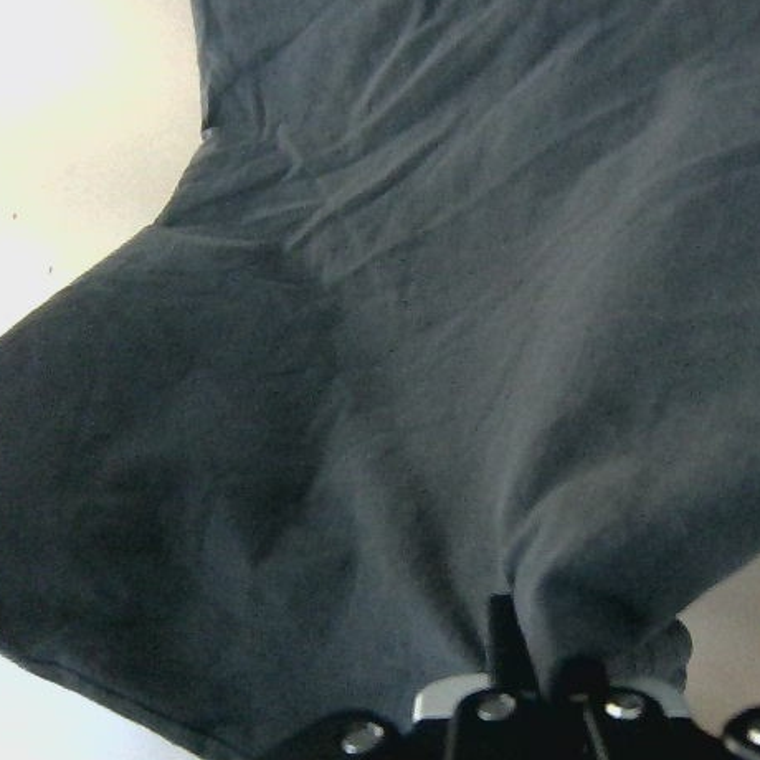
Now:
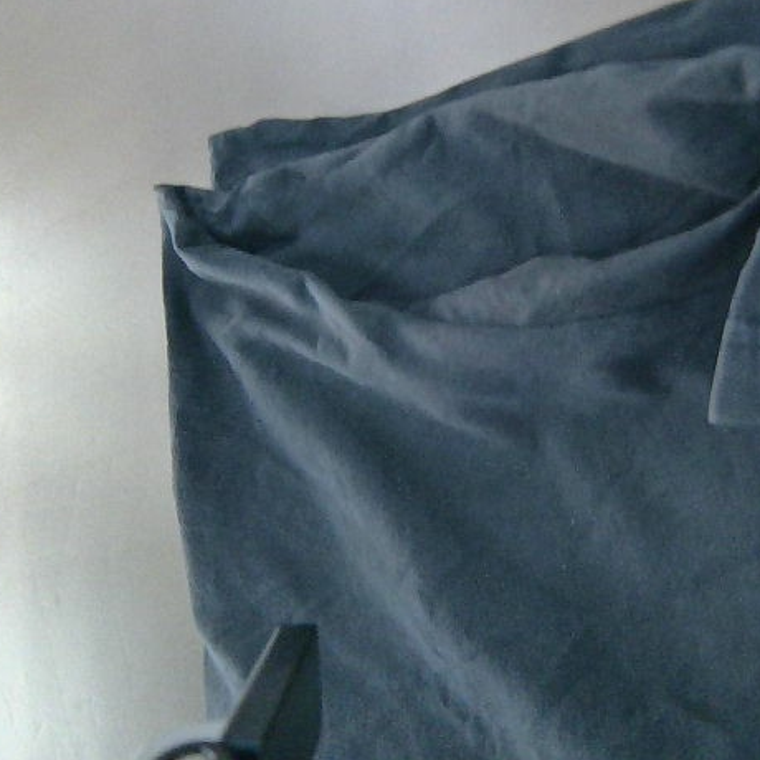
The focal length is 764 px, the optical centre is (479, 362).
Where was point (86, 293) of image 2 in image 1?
out of view
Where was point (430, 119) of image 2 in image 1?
out of view
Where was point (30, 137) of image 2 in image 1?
out of view
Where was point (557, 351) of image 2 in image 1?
out of view
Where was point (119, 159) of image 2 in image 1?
out of view
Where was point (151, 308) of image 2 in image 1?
out of view
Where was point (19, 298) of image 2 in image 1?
out of view
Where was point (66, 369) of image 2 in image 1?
out of view
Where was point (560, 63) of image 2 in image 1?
out of view
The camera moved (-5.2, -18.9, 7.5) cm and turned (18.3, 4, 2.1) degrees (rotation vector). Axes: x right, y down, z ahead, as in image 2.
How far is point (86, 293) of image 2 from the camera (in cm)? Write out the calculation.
In image 1: out of view, so can't triangulate
Estimated depth: about 44.7 cm
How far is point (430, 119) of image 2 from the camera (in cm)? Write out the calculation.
In image 1: out of view, so can't triangulate
Estimated depth: about 31.5 cm
